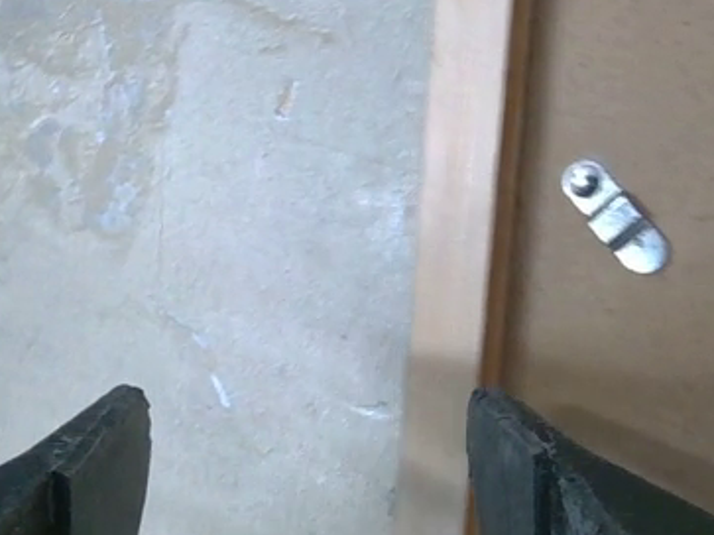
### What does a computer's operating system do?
It manages the computer's hardware and lets other programs run on it.

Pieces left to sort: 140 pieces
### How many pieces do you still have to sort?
I still have 140 pieces to sort.

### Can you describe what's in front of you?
I see a worn, pale grey surface with scuffs and chips on the left, and a pale wooden strip bordering a brown board on the right. A small shiny metal clip is fixed to the board. My dark gripper fingers reach in from the bottom of the view.

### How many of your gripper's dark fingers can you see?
Two fingers.

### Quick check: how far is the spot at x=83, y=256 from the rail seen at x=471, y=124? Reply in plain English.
About 12.0 cm apart.

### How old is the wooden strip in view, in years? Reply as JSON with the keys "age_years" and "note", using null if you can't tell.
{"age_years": null, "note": "The age of the wood can't be told from a photo."}

